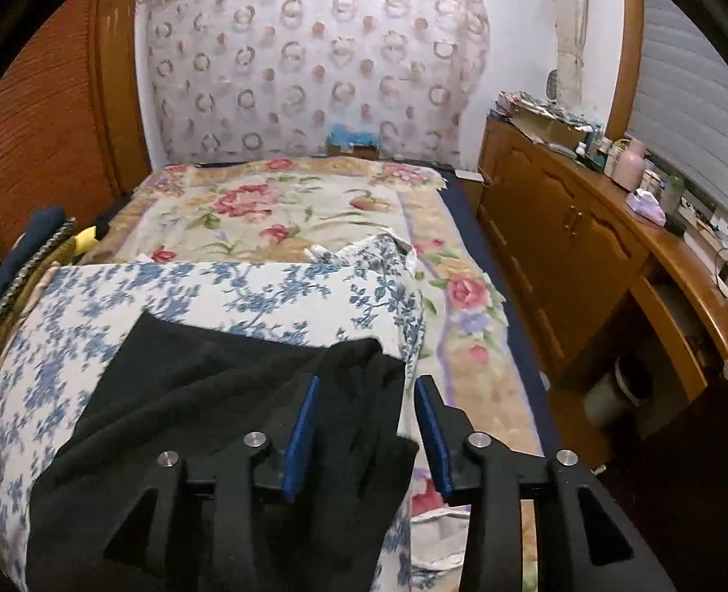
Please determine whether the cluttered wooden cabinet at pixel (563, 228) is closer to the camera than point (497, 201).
yes

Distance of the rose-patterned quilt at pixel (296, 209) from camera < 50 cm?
no

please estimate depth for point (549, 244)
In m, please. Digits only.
1.107

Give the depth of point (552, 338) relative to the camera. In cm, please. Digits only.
106.9

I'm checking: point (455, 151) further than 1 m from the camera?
yes

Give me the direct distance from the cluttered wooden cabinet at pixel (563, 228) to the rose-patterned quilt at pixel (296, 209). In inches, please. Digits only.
39.8

